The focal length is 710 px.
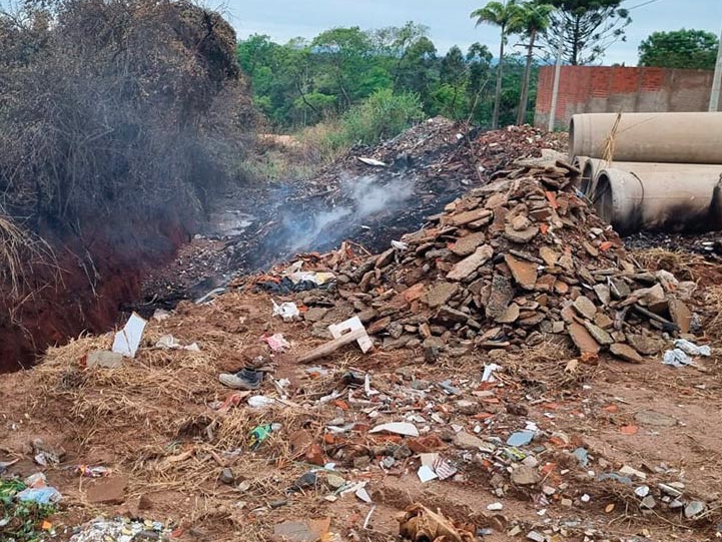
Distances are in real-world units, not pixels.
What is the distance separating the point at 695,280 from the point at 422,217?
362cm

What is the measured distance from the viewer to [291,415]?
4.72 meters

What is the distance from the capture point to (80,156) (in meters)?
9.19

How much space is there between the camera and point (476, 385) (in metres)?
5.42

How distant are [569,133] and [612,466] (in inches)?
383

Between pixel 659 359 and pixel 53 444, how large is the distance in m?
4.75

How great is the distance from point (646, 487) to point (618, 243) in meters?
4.37

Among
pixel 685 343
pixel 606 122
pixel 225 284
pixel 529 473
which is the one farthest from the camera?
pixel 606 122

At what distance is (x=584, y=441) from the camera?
4.54 m

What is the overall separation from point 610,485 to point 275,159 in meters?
15.4

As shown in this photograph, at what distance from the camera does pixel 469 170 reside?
41.6 ft

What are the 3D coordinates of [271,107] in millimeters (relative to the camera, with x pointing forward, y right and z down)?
(27658, -3533, -6398)

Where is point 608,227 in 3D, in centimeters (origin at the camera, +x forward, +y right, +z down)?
(816, 273, -47)

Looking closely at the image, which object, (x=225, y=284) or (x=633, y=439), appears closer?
(x=633, y=439)

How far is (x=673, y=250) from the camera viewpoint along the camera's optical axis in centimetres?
958

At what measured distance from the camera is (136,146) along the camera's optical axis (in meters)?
10.3

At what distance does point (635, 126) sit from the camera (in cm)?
1180

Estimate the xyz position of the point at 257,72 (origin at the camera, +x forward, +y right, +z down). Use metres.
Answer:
(28.88, -4.27, -8.12)

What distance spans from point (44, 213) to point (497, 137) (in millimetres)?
9339

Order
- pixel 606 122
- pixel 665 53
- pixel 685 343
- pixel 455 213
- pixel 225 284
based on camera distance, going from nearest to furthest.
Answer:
pixel 685 343
pixel 455 213
pixel 225 284
pixel 606 122
pixel 665 53

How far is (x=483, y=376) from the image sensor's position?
18.3ft

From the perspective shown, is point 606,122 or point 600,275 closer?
point 600,275

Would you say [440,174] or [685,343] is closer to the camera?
[685,343]
